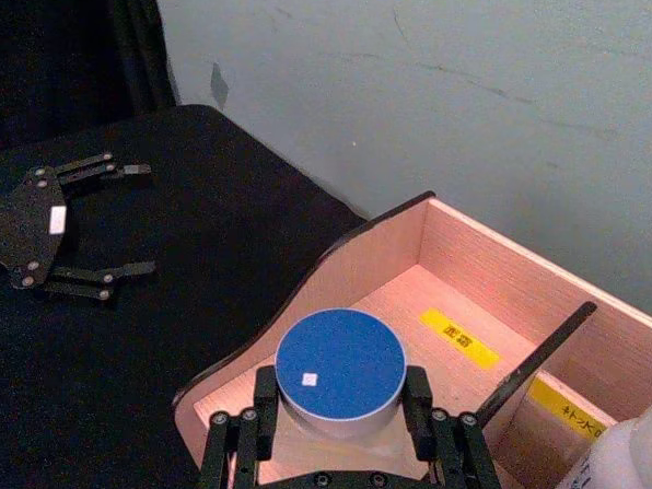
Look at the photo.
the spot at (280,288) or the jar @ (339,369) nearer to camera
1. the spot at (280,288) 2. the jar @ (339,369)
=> 2.
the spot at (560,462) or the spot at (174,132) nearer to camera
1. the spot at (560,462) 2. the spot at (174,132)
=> 1.
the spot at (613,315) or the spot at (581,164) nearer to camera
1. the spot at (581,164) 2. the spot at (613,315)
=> 2.
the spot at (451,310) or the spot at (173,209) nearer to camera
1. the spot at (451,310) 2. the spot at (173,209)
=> 1.
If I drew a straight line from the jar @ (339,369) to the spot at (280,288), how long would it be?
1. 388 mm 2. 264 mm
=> 2.
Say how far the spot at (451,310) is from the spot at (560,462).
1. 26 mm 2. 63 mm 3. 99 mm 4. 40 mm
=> 3.
